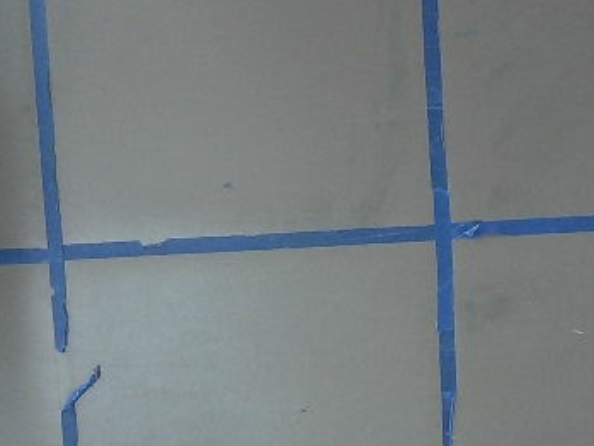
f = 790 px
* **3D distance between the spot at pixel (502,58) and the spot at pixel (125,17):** 23.3 centimetres
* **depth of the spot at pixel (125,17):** 50.1 centimetres
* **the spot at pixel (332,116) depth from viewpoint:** 48.8 centimetres
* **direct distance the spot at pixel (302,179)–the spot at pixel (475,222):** 11.0 centimetres
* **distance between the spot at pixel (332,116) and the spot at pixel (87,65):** 15.5 centimetres
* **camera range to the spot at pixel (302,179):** 49.3 centimetres
